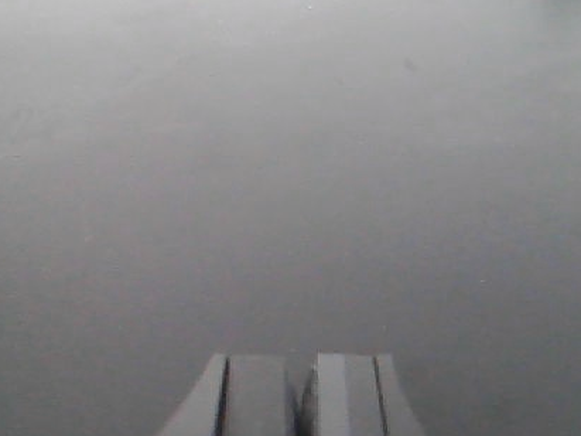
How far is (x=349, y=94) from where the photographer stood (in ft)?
1.71

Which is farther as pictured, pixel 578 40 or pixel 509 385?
pixel 578 40

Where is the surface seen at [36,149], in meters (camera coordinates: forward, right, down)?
(0.475, -0.171, -0.046)

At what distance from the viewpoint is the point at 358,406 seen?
0.10 meters

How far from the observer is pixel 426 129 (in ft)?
1.52

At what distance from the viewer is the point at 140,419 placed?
11.42 inches

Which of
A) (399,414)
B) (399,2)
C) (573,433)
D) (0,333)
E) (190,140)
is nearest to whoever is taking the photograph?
(399,414)

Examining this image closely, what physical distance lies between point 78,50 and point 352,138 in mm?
308

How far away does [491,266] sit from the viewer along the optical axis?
1.114 ft

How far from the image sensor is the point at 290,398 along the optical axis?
103 millimetres

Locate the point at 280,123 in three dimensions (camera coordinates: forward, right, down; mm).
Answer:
(488, -7, -66)

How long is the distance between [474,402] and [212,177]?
0.22m

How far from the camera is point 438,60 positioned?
56.0cm

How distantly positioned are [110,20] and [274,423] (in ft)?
2.20

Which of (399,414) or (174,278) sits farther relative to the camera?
(174,278)

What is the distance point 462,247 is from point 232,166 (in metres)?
0.16

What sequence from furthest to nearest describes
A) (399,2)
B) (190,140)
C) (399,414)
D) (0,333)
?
(399,2), (190,140), (0,333), (399,414)

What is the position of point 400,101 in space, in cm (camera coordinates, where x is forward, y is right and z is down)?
(50.3, 8.0, -8.4)

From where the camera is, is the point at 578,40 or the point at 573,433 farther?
the point at 578,40

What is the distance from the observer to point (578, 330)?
11.74 inches

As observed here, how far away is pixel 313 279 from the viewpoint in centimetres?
33.8

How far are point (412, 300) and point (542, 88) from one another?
251 mm

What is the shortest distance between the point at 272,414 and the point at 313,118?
406mm
